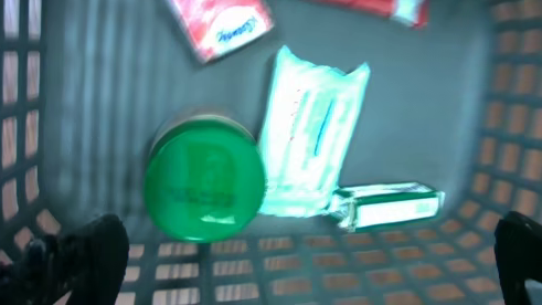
Q1. To slide the package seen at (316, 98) until it touches the green-lidded jar, which way, left or right, must the package be pushed as seen in the image?
A1. Left

Q2. If a zoomed-in crop is centered on the green-lidded jar and I want it on the package instead, which way do I slide the crop, right or left?
A2. Right

